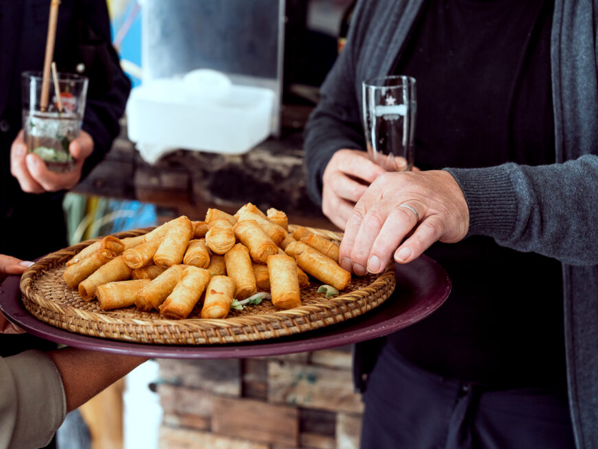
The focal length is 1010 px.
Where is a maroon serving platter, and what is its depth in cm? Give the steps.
Pixel: (366, 325)
Endpoints: (9, 319), (444, 301)
Size in the image = sqrt((444 - 9)^2 + (319 - 301)^2) = 435 px
True size: about 42.7 cm
Distance = focal length * true size / size in the image = 1010 * 42.7 / 435 = 99.1 cm
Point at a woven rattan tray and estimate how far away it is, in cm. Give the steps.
Pixel: (194, 327)
Endpoints: (25, 308), (382, 301)
Size in the image = sqrt((382 - 25)^2 + (308 - 301)^2) = 357 px
True size: about 34.9 cm
Distance = focal length * true size / size in the image = 1010 * 34.9 / 357 = 98.7 cm
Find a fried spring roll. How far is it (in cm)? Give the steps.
Pixel: (318, 265)
Endpoints: (288, 245), (348, 284)
Size in the image = sqrt((348 - 288)^2 + (284 - 245)^2) = 72 px
True size: about 7.8 cm
Distance = focal length * true size / size in the image = 1010 * 7.8 / 72 = 109.4 cm
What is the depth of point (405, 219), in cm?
99.8
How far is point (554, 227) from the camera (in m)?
1.069
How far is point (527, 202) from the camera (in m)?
1.062
